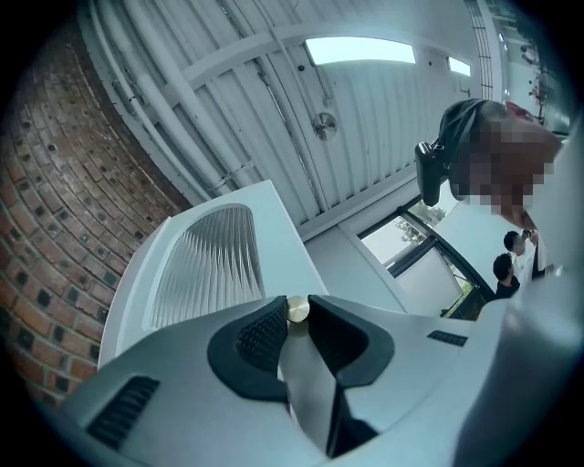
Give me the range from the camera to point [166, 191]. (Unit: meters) Approximately 0.68m.
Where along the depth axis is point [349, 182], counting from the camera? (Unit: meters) Approximately 1.66m.
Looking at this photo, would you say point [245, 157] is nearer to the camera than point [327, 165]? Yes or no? Yes.
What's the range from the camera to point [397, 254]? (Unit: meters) Approximately 1.50m.
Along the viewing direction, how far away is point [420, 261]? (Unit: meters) Approximately 1.31m.
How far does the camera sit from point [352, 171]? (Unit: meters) Approximately 1.56m.
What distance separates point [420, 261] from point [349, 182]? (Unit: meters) Approximately 1.34m.
